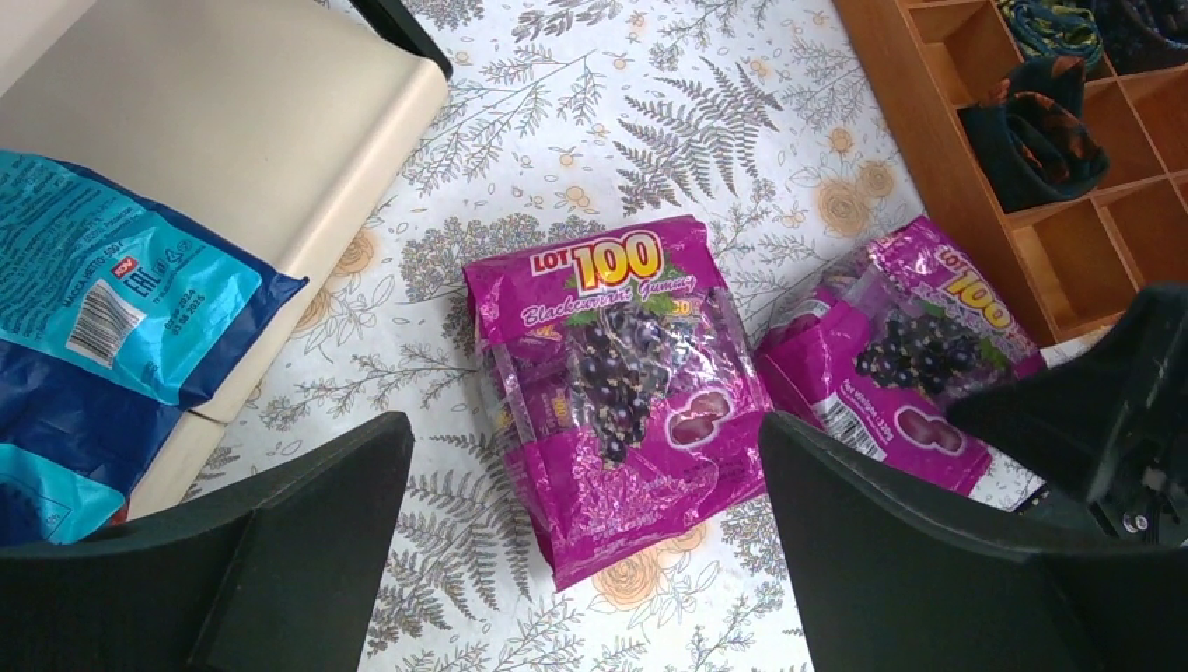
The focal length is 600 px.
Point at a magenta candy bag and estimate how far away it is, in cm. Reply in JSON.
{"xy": [625, 395], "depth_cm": 29.3}
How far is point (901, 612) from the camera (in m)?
0.082
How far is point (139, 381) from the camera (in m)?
0.242
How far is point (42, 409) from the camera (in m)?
0.229
